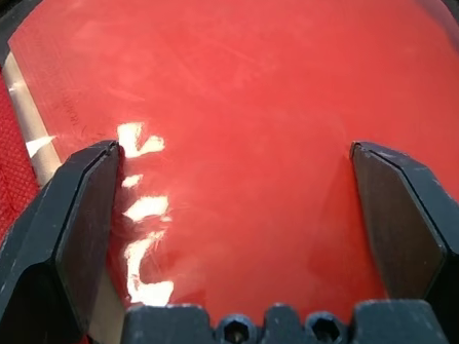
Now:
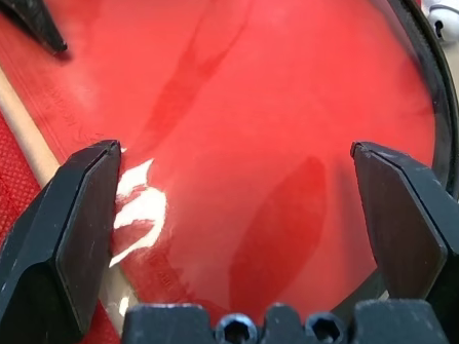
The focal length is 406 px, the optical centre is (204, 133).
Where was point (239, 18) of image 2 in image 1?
[272, 27]
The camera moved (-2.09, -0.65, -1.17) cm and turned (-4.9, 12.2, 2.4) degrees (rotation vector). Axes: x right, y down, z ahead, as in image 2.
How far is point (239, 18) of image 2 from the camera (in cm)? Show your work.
Match in image 1: (272, 27)
Lens distortion: small
Without the rotation = (272, 27) rotated by (4.9, -12.2, -2.4) degrees = (180, -11)
Shift in x = 180 - 239 = -59 px
Pixels from centre = 180 - 204 = -24 px
Depth = (focal length * move right - pixels from centre * move ahead) / shift = (406 * (-2.09) - (-24) * (-1.17)) / (-59) = (-848.54 - 28.08) / (-59) = -876.62 / (-59) = 14.9 cm
